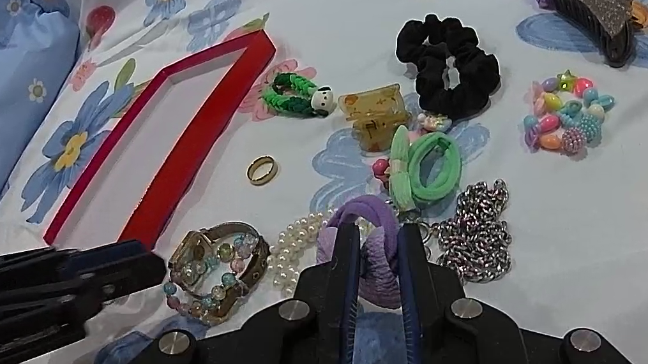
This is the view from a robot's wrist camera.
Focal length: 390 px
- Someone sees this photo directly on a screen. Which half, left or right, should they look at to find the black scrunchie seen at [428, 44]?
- Right
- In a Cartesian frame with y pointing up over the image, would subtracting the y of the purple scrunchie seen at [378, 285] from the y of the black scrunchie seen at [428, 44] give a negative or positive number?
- Positive
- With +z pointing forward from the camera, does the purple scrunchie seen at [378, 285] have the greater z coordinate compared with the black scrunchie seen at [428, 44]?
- No
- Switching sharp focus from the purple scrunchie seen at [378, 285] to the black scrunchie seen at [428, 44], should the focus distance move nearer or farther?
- Farther
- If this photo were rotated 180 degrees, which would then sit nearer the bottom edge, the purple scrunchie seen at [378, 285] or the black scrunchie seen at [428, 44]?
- The black scrunchie
